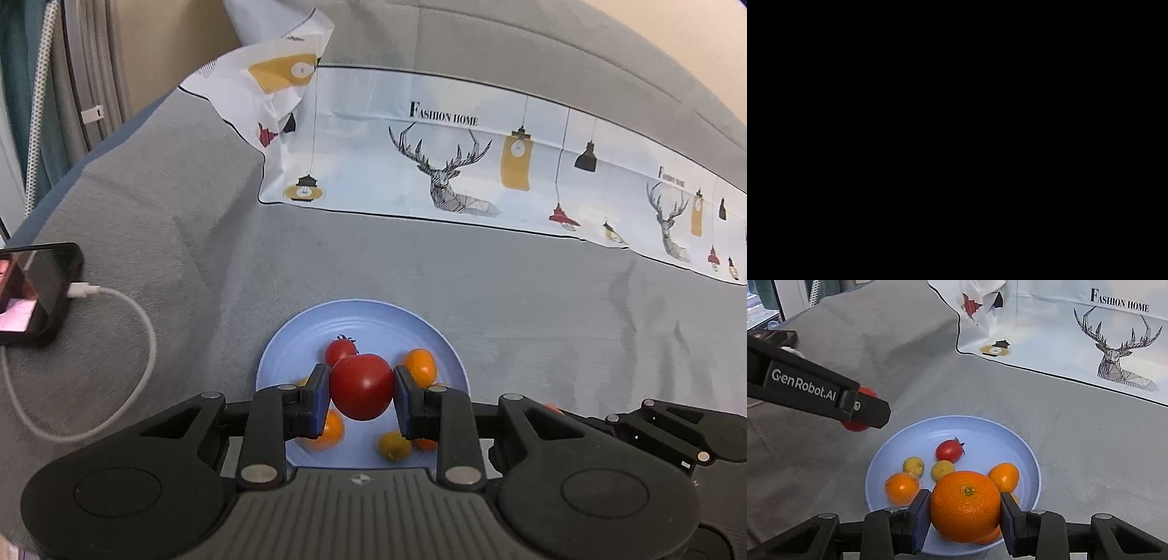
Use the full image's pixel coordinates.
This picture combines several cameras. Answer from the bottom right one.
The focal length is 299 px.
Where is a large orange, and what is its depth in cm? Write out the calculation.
Location: (965, 506)
Opposite edges: (930, 507), (1000, 507)
Size in the image = 1000 - 930 = 70 px
Real size ≈ 3.0 cm
Distance from the camera = focal length · real size / size in the image = 299 · 3.0 / 70 = 12.8 cm
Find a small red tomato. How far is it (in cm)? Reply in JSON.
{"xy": [950, 451], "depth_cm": 35.2}
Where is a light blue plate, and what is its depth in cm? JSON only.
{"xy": [1001, 436], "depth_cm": 37.5}
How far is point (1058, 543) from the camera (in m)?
0.076
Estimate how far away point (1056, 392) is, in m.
0.472
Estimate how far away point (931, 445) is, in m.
0.381
